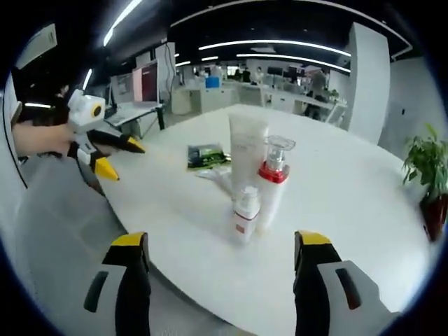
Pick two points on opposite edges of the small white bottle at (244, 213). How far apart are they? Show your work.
Real span ~ 3.1 cm
Opposite edges: (234, 213), (258, 214)
Apparent span = sqrt((258 - 234)**2 + (214 - 213)**2) = 24 px
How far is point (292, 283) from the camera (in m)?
0.16
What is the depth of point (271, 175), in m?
0.18
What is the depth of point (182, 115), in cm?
358.6
